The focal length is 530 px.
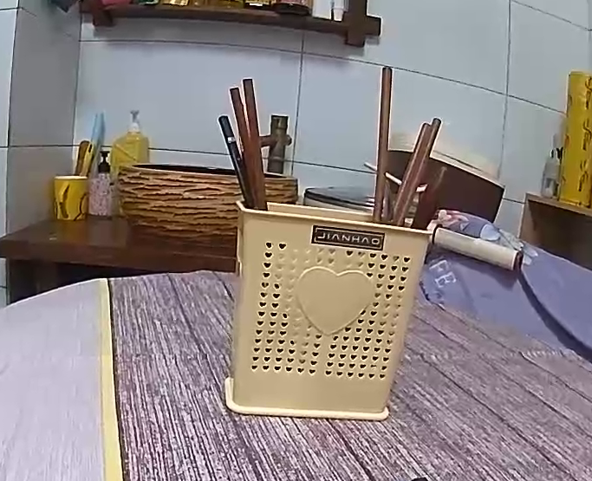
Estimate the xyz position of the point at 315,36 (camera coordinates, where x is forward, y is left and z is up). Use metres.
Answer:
(1.363, -0.073, 0.548)

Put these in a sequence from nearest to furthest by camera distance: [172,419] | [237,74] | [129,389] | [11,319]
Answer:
1. [172,419]
2. [129,389]
3. [11,319]
4. [237,74]

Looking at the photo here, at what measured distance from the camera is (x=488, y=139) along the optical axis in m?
1.45

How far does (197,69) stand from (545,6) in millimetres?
1068

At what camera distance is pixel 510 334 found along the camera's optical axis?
713 millimetres

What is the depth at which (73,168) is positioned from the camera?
52.10 inches

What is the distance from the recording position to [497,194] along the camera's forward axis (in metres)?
1.24

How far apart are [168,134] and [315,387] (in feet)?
3.62

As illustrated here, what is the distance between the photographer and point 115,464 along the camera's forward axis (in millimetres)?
293

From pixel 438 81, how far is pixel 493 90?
174 mm

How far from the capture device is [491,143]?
57.03 inches

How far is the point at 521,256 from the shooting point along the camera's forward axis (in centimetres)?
94.4

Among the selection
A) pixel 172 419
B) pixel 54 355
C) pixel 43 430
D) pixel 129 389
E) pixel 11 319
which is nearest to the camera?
pixel 43 430

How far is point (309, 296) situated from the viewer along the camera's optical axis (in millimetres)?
380

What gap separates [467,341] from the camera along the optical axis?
0.65m

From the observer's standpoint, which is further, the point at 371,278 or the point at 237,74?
the point at 237,74

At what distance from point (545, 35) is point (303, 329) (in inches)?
57.55

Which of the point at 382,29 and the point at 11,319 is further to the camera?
the point at 382,29

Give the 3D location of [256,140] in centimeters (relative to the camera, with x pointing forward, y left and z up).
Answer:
(38.0, 2.7, 7.2)

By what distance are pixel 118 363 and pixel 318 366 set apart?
0.591 ft

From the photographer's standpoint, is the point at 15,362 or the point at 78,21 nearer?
the point at 15,362

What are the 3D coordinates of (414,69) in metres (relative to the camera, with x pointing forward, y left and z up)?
(1.399, -0.340, 0.473)

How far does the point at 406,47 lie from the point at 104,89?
823mm
